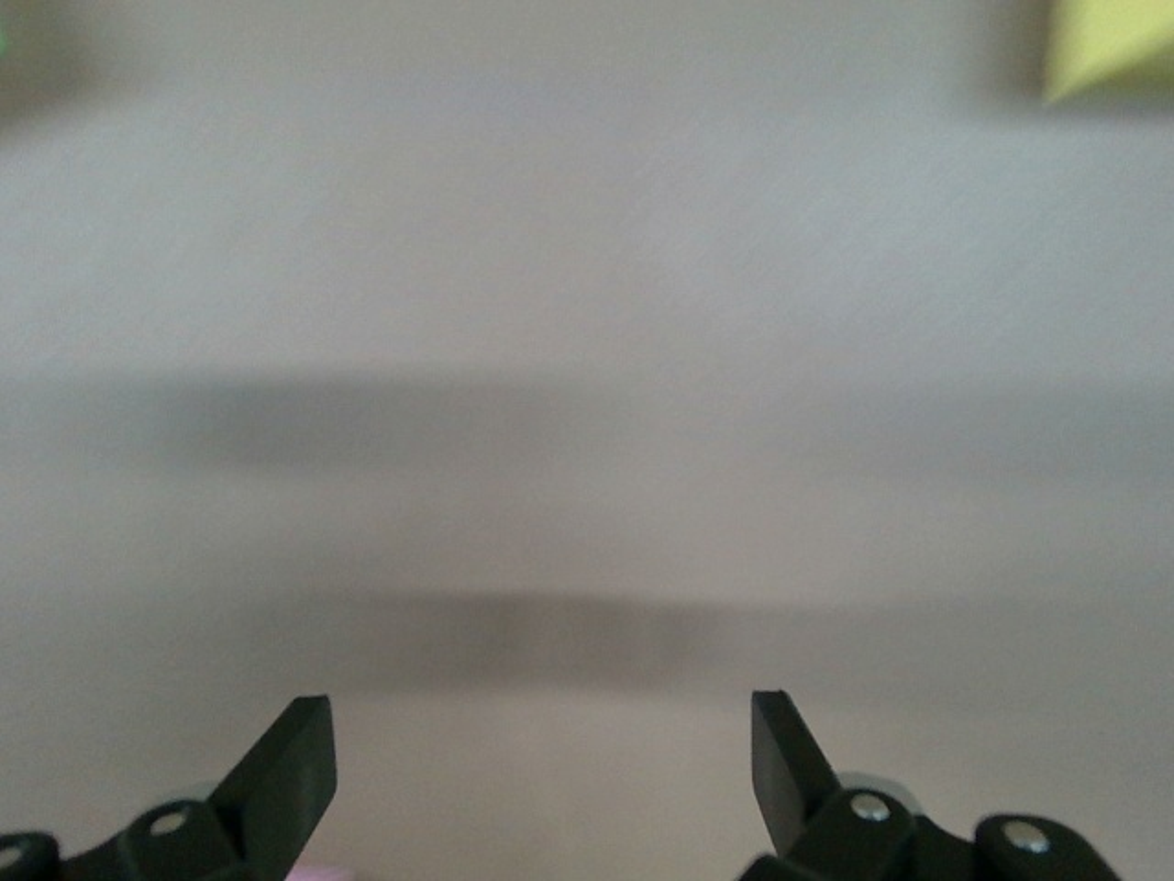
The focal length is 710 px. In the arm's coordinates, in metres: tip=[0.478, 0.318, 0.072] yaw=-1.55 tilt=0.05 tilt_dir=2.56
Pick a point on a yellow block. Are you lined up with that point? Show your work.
Yellow block: at (1110, 44)
Where the gripper would land: (563, 588)
Offset right in the picture ≈ 0.152 m
Offset up in the picture ≈ 0.159 m
Picture right, in the arm's axes = (cos(yaw), sin(yaw)) = (cos(-1.55), sin(-1.55)) = (0.021, -1.000)
Picture up, in the arm's axes = (-sin(yaw), cos(yaw)) = (1.000, 0.021)
Move = offset right · picture right + offset up · picture up = 0.152 · (0.021, -1.000) + 0.159 · (1.000, 0.021) = (0.162, -0.149) m
New position = tip + move = (0.478, 0.318) + (0.162, -0.149) = (0.640, 0.169) m
Distance to move = √(0.162² + (-0.149)²) = 0.220 m
Lined up (within 0.02 m)? 0.220 ≥ 0.02, so no
